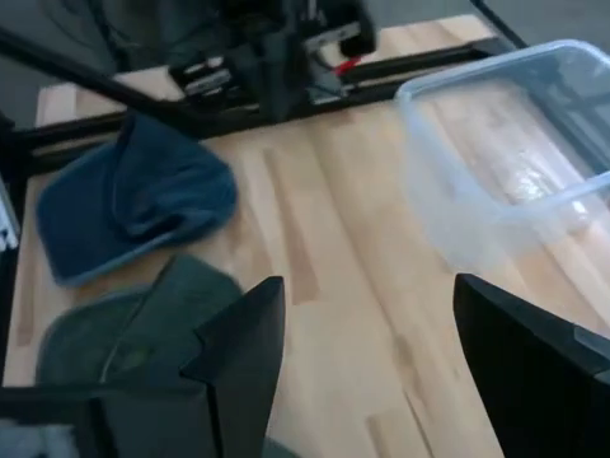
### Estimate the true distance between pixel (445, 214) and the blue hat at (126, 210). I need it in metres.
Somewhere around 0.370 m.

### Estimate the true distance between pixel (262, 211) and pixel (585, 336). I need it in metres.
Somewhere around 0.463 m.

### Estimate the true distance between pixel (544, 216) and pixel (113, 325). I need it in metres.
Somewhere around 0.402 m.

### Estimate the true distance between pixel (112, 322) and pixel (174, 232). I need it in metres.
Somewhere around 0.105 m.

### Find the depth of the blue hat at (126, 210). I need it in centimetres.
Looks like 51.2 cm.

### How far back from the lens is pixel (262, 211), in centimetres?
It's about 51.8 cm away.

